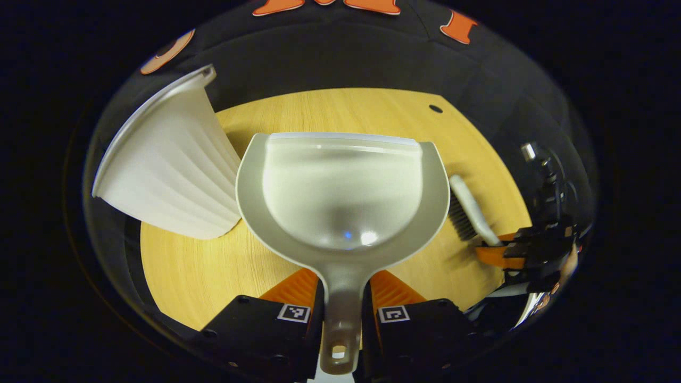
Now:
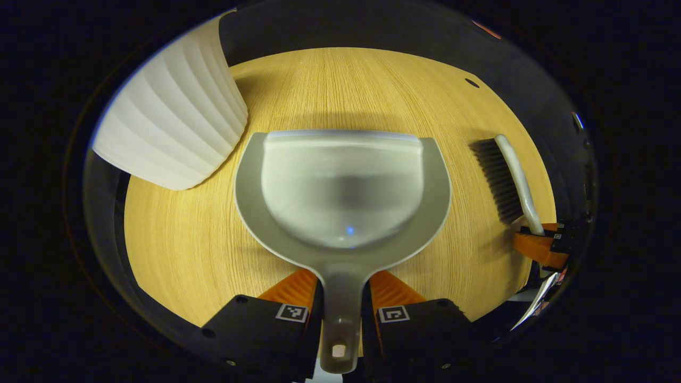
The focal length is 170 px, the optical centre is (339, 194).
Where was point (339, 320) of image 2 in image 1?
[340, 321]
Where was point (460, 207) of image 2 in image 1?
hidden
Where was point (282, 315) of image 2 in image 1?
on the gripper
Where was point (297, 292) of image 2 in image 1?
on the gripper
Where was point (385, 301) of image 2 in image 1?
on the gripper
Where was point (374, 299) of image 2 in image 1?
on the gripper
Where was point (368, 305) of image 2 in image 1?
on the gripper
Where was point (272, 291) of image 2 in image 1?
on the gripper
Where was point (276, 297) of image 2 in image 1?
on the gripper
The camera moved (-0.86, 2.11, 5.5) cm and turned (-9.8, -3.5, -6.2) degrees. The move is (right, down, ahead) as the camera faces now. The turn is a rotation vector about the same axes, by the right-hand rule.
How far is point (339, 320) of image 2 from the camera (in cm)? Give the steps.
In image 1: (340, 321)
Lens distortion: too large to triangulate
Depth ≈ 8.5 cm
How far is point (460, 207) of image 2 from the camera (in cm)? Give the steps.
In image 1: hidden, so can't triangulate
Depth ≈ 16.3 cm
